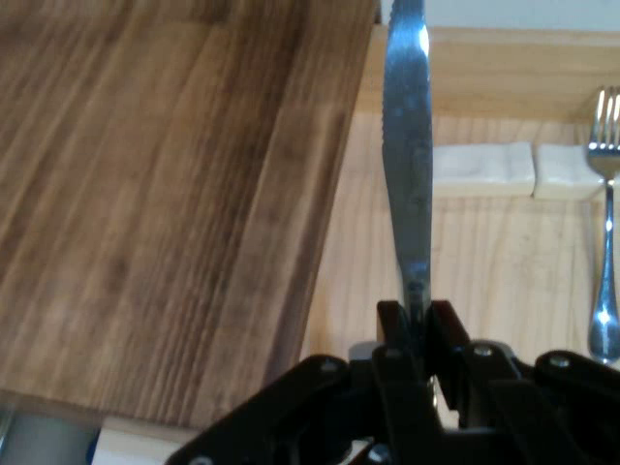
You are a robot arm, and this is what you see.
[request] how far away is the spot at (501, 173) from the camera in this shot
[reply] 46.1cm.
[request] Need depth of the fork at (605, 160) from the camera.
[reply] 44.5cm.
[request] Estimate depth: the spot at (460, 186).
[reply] 46.7cm.
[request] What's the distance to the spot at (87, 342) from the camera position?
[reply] 35.3cm.
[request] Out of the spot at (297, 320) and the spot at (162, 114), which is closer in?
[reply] The spot at (297, 320).
